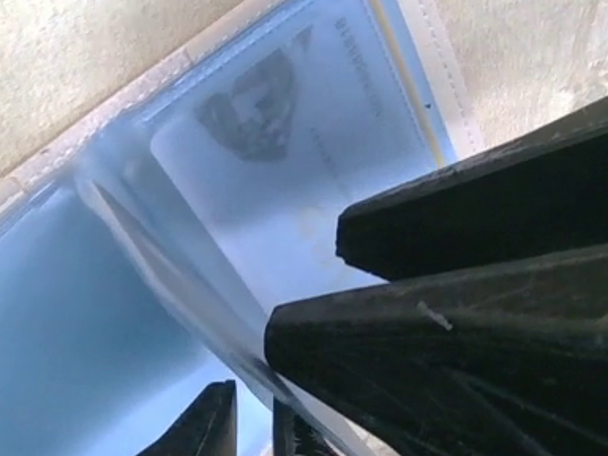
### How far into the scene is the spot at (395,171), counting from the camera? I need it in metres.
0.181

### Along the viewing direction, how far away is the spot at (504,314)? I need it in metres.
0.081

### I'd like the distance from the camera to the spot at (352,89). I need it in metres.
0.166

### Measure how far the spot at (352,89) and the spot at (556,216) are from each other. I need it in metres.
0.069

